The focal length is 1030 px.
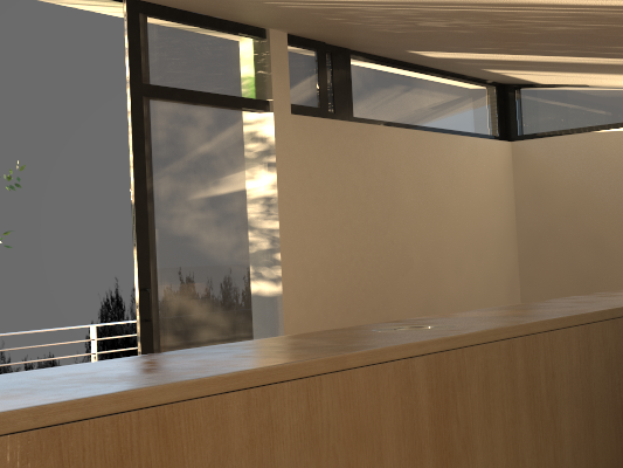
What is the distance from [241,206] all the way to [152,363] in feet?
14.8

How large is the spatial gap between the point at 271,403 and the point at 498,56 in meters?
5.71

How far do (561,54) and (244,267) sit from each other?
2.33m

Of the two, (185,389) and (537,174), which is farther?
(537,174)

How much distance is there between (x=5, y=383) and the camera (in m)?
1.18

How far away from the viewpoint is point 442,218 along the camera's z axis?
24.5 ft

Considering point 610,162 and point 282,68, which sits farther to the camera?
point 610,162

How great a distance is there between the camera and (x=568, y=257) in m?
8.10

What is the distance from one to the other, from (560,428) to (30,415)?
112 cm

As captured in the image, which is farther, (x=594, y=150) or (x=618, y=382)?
(x=594, y=150)

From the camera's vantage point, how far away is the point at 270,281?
600 cm

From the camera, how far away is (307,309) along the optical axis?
6.20 metres

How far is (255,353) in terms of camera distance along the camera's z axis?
1399mm

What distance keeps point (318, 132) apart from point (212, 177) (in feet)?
3.22

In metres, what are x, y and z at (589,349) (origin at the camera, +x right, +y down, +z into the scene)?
(0.52, 0.21, 1.93)

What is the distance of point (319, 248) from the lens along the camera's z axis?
249 inches

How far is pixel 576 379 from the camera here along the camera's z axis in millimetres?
1875

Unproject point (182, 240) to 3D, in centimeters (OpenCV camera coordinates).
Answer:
(-68, 3, 546)

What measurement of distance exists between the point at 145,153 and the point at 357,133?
184 centimetres

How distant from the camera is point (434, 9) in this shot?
491 centimetres

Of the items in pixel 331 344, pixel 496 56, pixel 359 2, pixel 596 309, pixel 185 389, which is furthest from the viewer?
pixel 496 56

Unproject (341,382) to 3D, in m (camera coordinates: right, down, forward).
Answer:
(0.04, 0.19, 1.33)

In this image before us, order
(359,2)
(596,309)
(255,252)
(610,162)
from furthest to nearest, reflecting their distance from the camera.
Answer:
(610,162) → (255,252) → (359,2) → (596,309)
